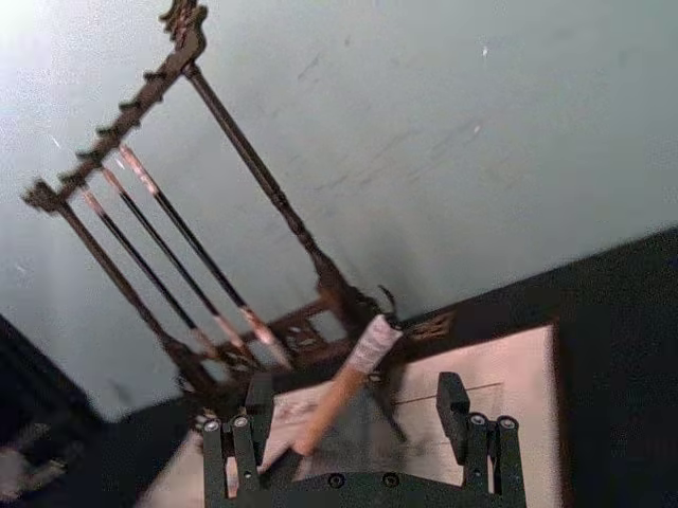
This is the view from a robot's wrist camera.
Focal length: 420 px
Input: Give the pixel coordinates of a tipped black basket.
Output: Not found
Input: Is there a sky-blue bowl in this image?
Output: No
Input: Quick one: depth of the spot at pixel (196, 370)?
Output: About 19.5 inches
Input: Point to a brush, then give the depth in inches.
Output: (343, 387), 8.9 inches
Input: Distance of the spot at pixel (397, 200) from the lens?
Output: About 17.1 inches
